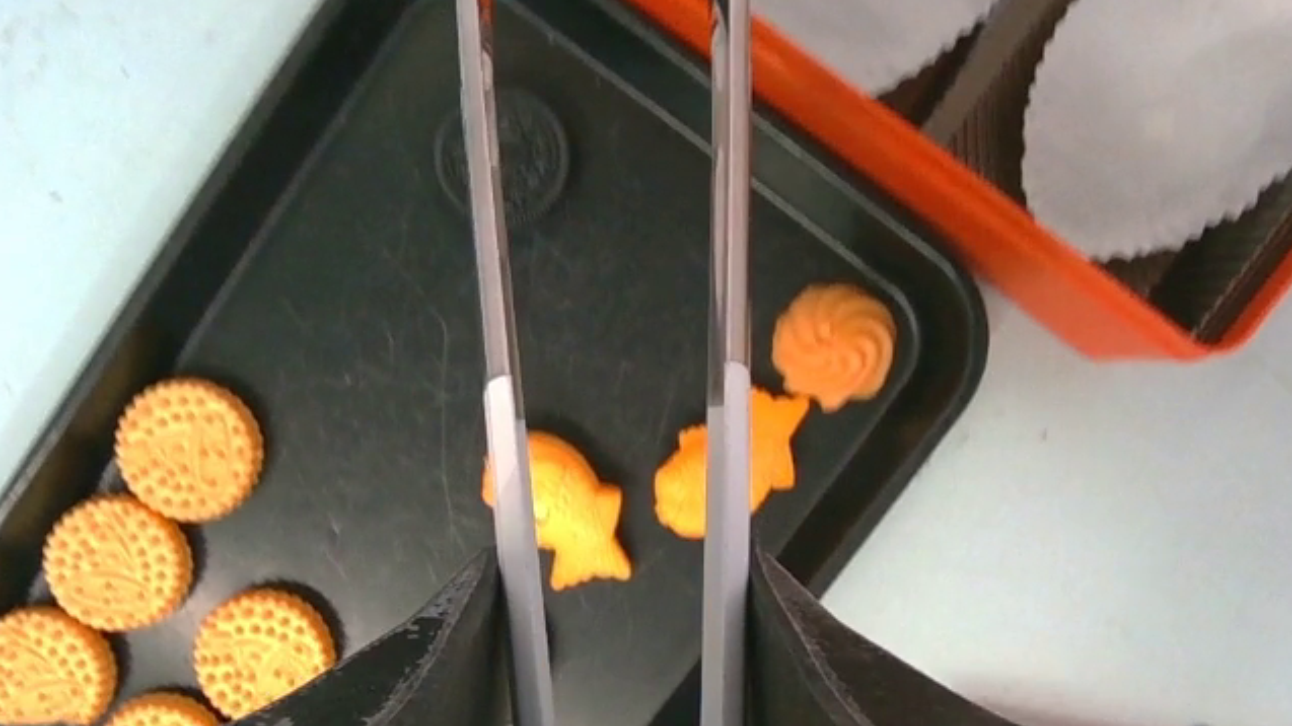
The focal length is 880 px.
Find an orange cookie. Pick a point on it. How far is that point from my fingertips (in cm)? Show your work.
Where the fingertips would meet: pixel (624, 568), depth ≈ 14.9 cm
Orange cookie: pixel (116, 554), depth ≈ 30.0 cm
Ahead = object depth - fingertip depth = 30.0 - 14.9 = 15.1 cm
Right of the fingertips ≈ -17.7 cm
Down from the fingertips ≈ 1.3 cm
Straight-line distance = sqrt(ahead^2 + right^2 + down^2) = sqrt(15.1^2 + (-17.7)^2 + 1.3^2) = 23.3 cm
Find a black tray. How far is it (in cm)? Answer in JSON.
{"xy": [307, 295], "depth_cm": 30.1}
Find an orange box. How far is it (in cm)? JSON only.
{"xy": [1065, 291], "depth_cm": 26.2}
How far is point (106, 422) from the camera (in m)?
0.295
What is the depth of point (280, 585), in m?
0.313
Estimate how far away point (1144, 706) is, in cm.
32.4
